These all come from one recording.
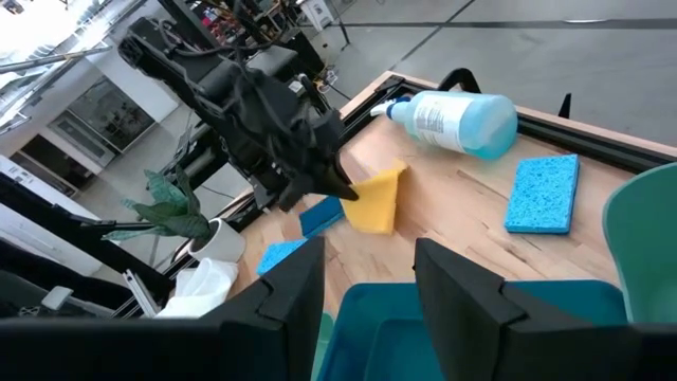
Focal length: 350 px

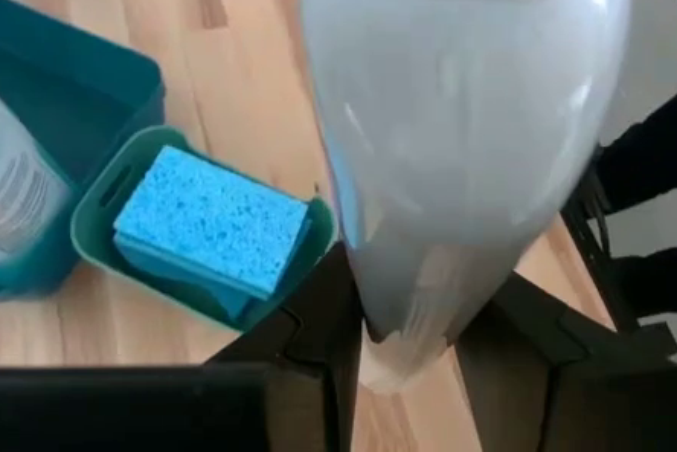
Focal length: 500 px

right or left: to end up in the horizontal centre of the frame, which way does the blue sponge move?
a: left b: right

b

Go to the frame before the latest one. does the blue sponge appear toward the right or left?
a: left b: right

b

